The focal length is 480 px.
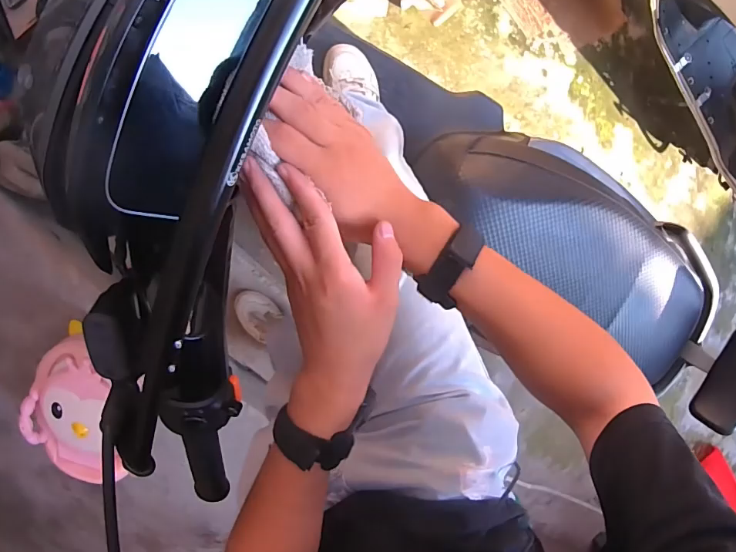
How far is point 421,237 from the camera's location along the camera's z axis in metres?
0.345

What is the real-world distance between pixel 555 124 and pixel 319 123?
1.323 meters

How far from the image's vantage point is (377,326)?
32.6 cm

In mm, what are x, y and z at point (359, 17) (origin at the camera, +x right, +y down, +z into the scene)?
(-41, -716, 1186)

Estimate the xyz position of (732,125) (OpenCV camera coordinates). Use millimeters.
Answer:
(1285, -527, 1255)

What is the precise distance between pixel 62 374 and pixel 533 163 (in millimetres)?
1034

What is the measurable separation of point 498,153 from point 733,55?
1318 millimetres

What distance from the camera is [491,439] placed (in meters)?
0.470

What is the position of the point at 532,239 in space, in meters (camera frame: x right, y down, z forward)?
(0.243, -0.053, 0.674)

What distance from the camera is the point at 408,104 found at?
3.134 ft

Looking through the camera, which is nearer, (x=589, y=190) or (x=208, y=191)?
(x=208, y=191)

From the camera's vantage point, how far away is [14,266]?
1.056 metres

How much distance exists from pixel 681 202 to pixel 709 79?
0.580 metres

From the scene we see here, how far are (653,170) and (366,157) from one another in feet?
5.429

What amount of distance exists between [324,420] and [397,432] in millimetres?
192

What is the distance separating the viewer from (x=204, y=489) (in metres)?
0.411

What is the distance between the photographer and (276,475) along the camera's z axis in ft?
1.108

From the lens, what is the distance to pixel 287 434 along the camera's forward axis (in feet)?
1.102

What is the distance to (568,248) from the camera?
0.692 m
